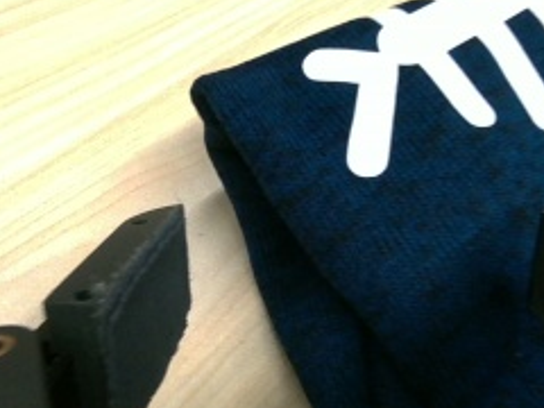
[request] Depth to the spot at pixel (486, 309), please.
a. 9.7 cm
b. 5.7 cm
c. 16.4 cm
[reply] a
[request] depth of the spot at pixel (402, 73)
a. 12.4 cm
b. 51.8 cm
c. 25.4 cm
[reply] a
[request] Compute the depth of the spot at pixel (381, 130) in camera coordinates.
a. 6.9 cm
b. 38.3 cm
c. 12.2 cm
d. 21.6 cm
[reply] c
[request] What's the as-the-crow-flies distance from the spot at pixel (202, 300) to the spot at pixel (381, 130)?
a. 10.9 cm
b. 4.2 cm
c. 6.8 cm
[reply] c
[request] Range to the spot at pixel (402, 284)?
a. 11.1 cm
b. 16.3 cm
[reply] a
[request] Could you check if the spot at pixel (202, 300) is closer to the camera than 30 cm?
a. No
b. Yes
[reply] b
